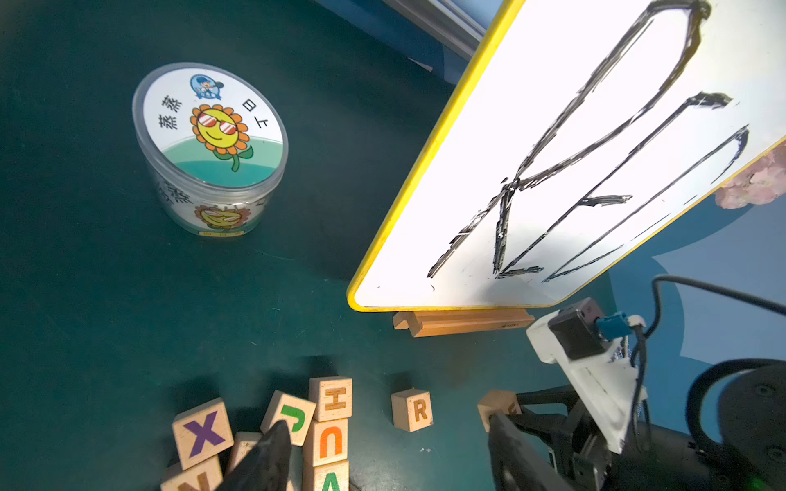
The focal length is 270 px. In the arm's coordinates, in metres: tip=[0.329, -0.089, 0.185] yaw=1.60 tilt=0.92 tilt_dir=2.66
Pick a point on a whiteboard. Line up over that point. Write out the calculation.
Whiteboard: pixel (615, 104)
Going straight down, the gripper lands at: (278, 383)
Gap right in the image ≈ 0.119 m
Gap up in the image ≈ 0.149 m
Image right, in the arm's axes = (cos(yaw), sin(yaw)) = (cos(1.60), sin(1.60)) = (-0.029, 1.000)
Image up, in the arm's axes = (-sin(yaw), cos(yaw)) = (-1.000, -0.029)
Move = gap right × image right + gap up × image up = 0.119 × (-0.029, 1.000) + 0.149 × (-1.000, -0.029) = (-0.152, 0.115) m
Target = tip + move = (0.329, -0.089) + (-0.152, 0.115) = (0.177, 0.026) m
Distance to move = √((-0.152)² + 0.115²) = 0.191 m
Lined up before moving (within 0.02 m)? 0.191 ≥ 0.02, so no
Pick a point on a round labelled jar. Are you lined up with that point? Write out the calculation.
Round labelled jar: pixel (211, 135)
Going straight down, the gripper lands at: (278, 383)
Gap right in the image ≈ -0.072 m
Gap up in the image ≈ 0.141 m
Image right, in the arm's axes = (cos(yaw), sin(yaw)) = (cos(1.60), sin(1.60)) = (-0.029, 1.000)
Image up, in the arm's axes = (-sin(yaw), cos(yaw)) = (-1.000, -0.029)
Move = gap right × image right + gap up × image up = -0.072 × (-0.029, 1.000) + 0.141 × (-1.000, -0.029) = (-0.139, -0.076) m
Target = tip + move = (0.329, -0.089) + (-0.139, -0.076) = (0.190, -0.165) m
Distance to move = √((-0.139)² + (-0.076)²) = 0.158 m
Lined up (within 0.02 m)? 0.158 ≥ 0.02, so no
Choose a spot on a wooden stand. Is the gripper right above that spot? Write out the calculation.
Wooden stand: pixel (435, 323)
Going straight down, the gripper lands at: (278, 383)
Gap right in the image ≈ 0.126 m
Gap up in the image ≈ 0.049 m
Image right, in the arm's axes = (cos(yaw), sin(yaw)) = (cos(1.60), sin(1.60)) = (-0.029, 1.000)
Image up, in the arm's axes = (-sin(yaw), cos(yaw)) = (-1.000, -0.029)
Move = gap right × image right + gap up × image up = 0.126 × (-0.029, 1.000) + 0.049 × (-1.000, -0.029) = (-0.053, 0.125) m
Target = tip + move = (0.329, -0.089) + (-0.053, 0.125) = (0.276, 0.036) m
Distance to move = √((-0.053)² + 0.125²) = 0.136 m
Lined up (within 0.02 m)? 0.136 ≥ 0.02, so no
